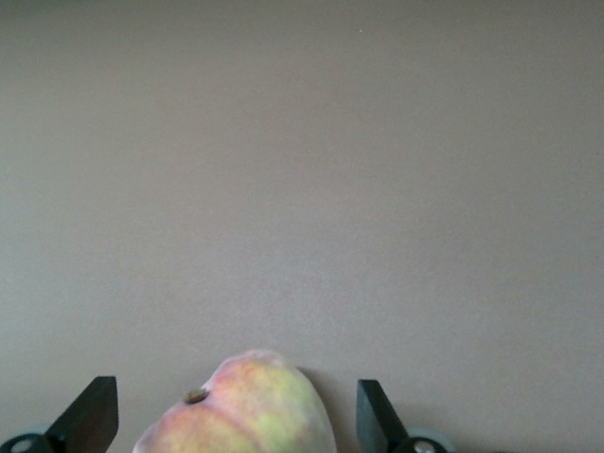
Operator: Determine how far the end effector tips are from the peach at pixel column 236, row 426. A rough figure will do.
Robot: Around 0.03 m to the peach at pixel column 236, row 426.
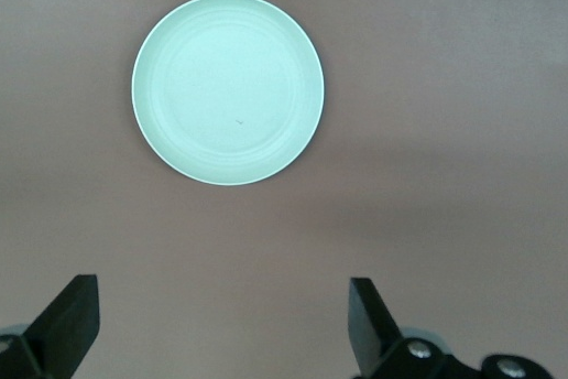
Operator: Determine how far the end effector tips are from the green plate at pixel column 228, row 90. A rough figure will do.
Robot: Around 0.36 m to the green plate at pixel column 228, row 90.
